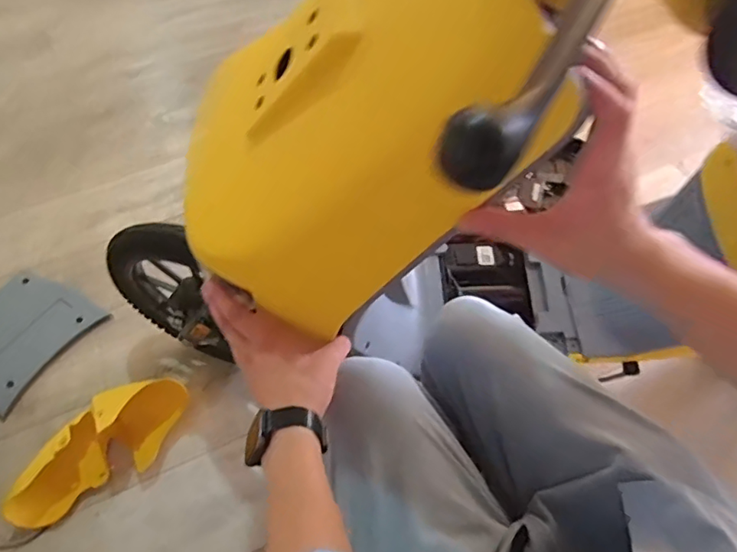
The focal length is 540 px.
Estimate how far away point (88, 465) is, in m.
0.918
